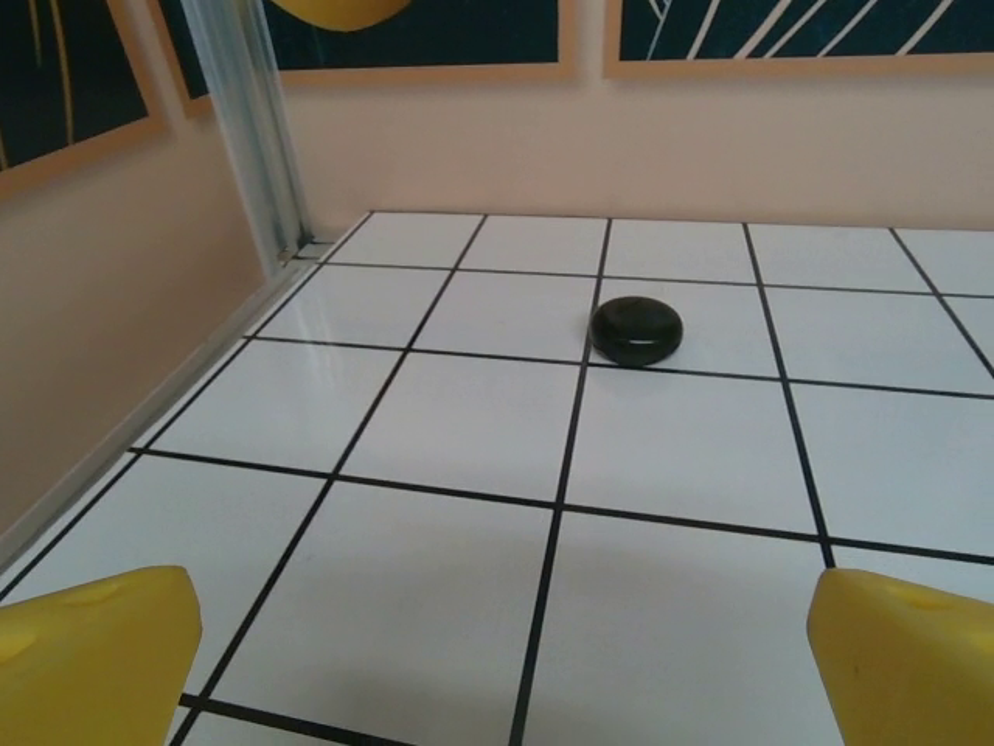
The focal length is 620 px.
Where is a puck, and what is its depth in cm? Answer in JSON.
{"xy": [636, 330], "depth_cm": 32.2}
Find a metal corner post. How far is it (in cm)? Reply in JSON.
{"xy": [249, 125], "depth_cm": 47.4}
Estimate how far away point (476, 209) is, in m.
0.508
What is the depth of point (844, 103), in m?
0.408
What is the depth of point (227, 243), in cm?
47.7
